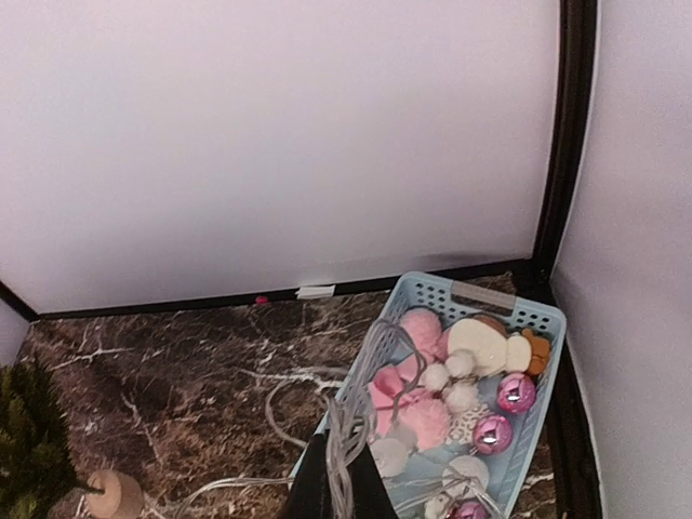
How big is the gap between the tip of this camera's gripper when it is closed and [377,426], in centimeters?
34.0

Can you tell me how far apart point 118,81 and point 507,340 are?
54.6 centimetres

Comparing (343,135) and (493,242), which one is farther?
(493,242)

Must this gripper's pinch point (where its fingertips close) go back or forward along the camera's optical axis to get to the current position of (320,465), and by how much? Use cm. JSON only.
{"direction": "back", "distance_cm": 1.9}

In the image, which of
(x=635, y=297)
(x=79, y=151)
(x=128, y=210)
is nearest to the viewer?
(x=635, y=297)

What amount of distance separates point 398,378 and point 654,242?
1.063 feet

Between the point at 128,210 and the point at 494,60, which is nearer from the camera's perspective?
the point at 494,60

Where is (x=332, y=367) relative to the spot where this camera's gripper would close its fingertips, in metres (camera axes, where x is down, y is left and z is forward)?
(0.093, 0.005, 0.398)

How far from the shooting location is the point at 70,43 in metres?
0.301

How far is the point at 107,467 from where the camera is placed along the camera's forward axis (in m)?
0.450

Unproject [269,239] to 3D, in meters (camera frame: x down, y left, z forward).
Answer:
(-0.030, 0.097, 0.538)

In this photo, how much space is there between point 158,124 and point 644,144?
1.684 feet

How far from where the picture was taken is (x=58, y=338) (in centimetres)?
67.0

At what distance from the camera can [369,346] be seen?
408 millimetres

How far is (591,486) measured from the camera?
12.62 inches

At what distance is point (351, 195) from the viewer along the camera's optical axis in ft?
1.545

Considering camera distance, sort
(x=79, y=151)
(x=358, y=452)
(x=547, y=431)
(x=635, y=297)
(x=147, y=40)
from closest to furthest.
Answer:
(x=358, y=452)
(x=635, y=297)
(x=147, y=40)
(x=547, y=431)
(x=79, y=151)

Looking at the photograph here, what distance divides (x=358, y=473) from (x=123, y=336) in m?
0.698

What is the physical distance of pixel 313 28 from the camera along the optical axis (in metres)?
0.311

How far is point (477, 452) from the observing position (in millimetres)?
360

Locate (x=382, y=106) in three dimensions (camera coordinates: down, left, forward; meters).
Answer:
(-0.166, -0.050, 0.375)

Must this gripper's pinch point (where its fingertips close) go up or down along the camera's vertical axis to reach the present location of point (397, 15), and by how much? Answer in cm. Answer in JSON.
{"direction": "up", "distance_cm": 28.5}

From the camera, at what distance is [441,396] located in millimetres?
395

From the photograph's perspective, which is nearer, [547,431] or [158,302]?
[547,431]

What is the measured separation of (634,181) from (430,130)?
8.93 inches

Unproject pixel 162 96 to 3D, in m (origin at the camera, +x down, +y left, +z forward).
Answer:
(-0.188, 0.199, 0.366)

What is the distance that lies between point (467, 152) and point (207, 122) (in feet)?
1.014
